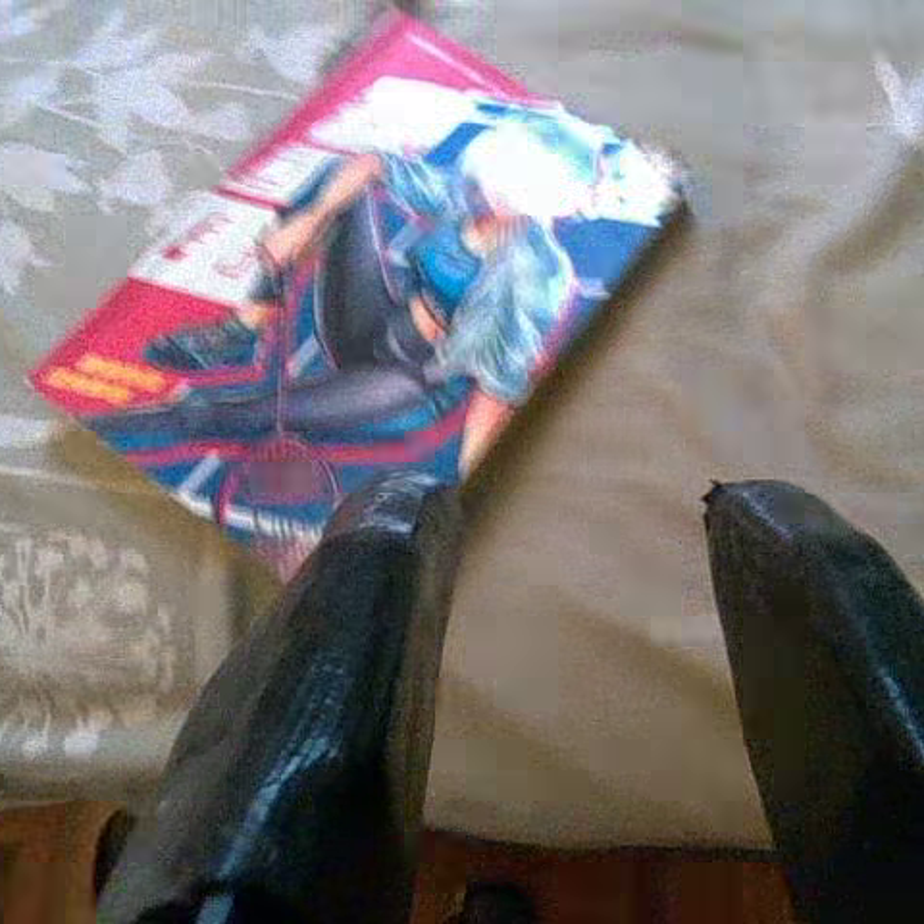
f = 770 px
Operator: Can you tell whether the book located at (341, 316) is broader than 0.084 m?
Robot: yes
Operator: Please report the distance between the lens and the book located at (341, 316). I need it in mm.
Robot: 242 mm
